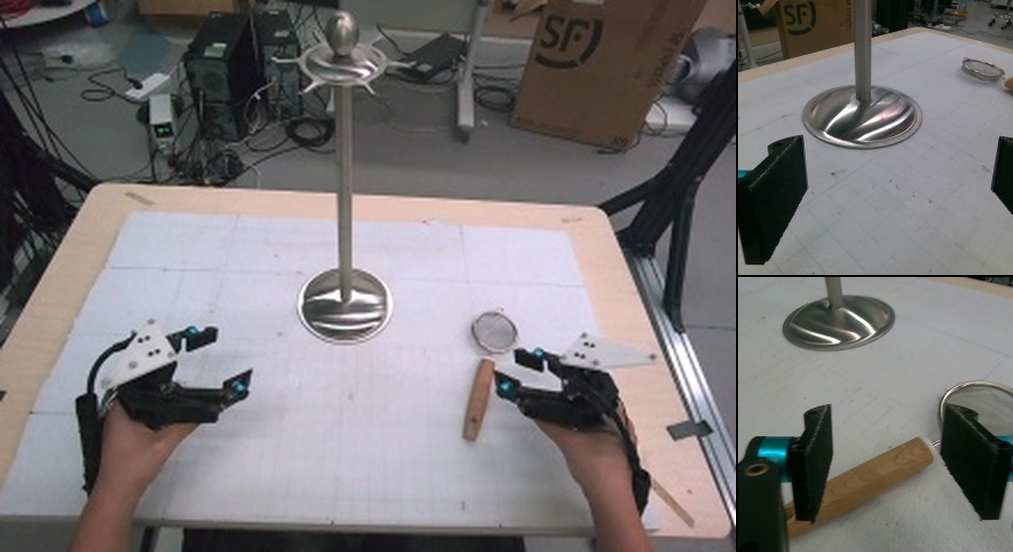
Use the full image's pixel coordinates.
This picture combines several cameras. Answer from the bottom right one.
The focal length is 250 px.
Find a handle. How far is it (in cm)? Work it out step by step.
Position in the image: (871, 478)
Opposite edges: (849, 469), (866, 501)
Size in pixels = sqrt((866 - 849)^2 + (501 - 469)^2) = 36 px
Real size: about 2.1 cm
Distance from the camera = focal length * real size / size in pixels = 250 * 2.1 / 36 = 14.6 cm
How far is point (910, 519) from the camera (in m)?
0.15
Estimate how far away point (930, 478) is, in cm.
16.6
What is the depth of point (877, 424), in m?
0.20
